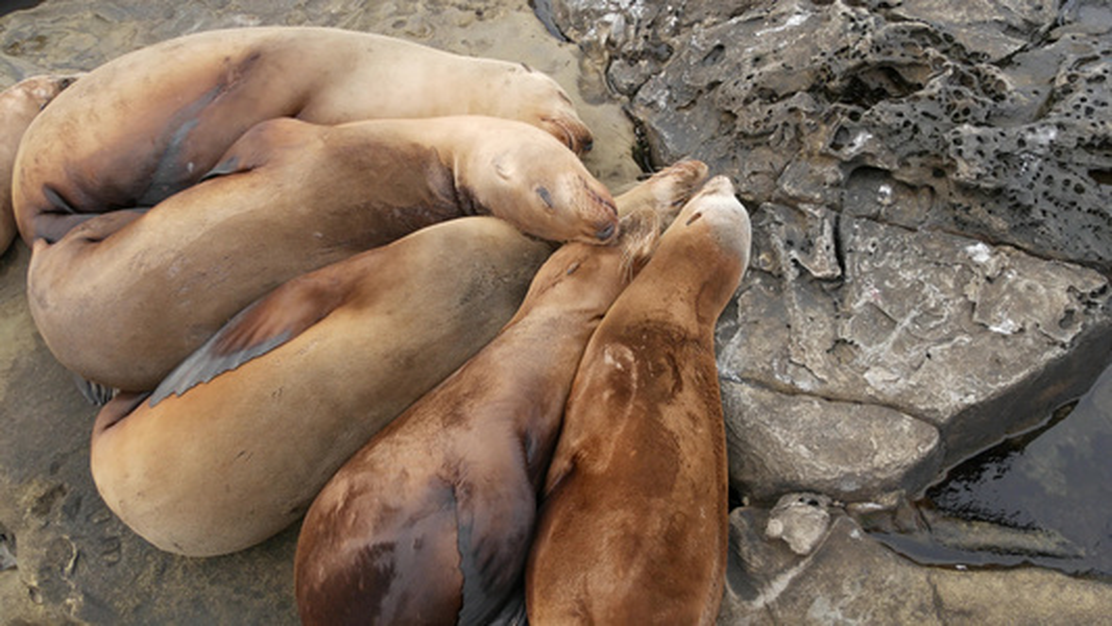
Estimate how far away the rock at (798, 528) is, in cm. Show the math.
Edge pixels: (765, 524), (830, 524)
Physical size ~ 22.6 cm
Size in the image = 830 - 765 = 65 px
Focal length ~ 850 px
Distance from the camera = focal length * physical size / size in the image = 850 * 22.6 / 65 = 295.5 cm
